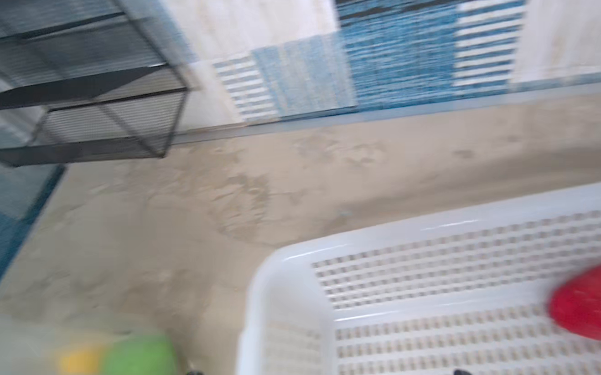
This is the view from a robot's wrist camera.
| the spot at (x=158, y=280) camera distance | 428 mm. |
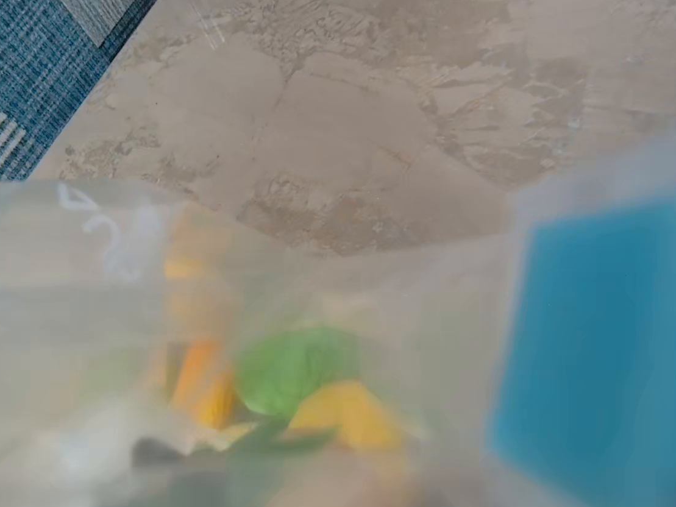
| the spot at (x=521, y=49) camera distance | 327 mm. |
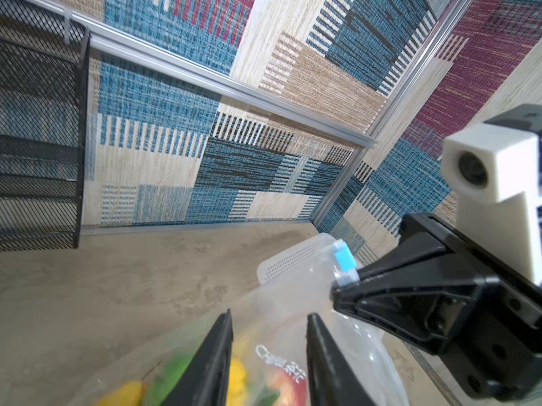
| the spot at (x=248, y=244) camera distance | 701 mm. |
